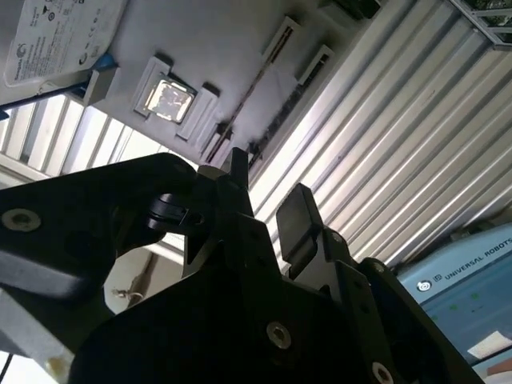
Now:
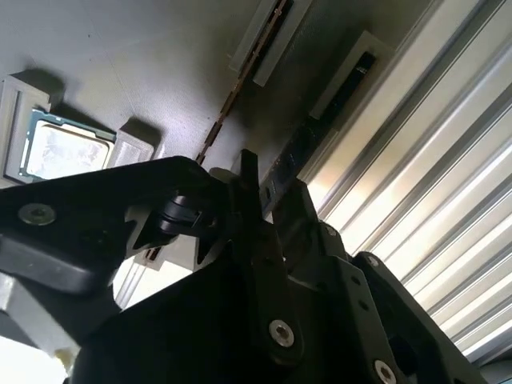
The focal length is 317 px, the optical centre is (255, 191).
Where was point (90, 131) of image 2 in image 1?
[184, 88]
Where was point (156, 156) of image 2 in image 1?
[216, 104]
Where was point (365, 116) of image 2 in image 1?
[327, 89]
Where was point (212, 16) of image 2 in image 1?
[253, 34]
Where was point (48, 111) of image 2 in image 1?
[166, 75]
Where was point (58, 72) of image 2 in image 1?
[171, 56]
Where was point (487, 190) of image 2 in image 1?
[395, 137]
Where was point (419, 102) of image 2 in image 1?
[355, 83]
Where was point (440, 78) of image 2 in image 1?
[365, 71]
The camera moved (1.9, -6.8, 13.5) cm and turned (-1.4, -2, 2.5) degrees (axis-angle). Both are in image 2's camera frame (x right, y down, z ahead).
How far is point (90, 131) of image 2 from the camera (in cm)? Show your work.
Match in image 1: (184, 88)
Lens distortion: small
Corrected for the turn = (184, 88) rotated by (1.4, 2, -2.5) degrees = (190, 83)
Parallax in x = 190 - 90 = 100 px
Pixels from centre = 190 - 255 = -65 px
Depth = (focal length * move right - pixels from centre * move ahead) / parallax = (317 * 1.9 - (-65) * 13.5) / 100 = (602.3 - (-877.5)) / 100 = 1479.8 / 100 = 14.8 cm
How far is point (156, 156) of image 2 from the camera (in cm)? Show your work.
Match in image 1: (216, 104)
Lens distortion: small
Corrected for the turn = (216, 104) rotated by (1.4, 2, -2.5) degrees = (223, 98)
Parallax in x = 223 - 156 = 67 px
Pixels from centre = 223 - 255 = -32 px
Depth = (focal length * move right - pixels from centre * move ahead) / parallax = (317 * 1.9 - (-32) * 13.5) / 67 = (602.3 - (-432)) / 67 = 1034.3 / 67 = 15.4 cm
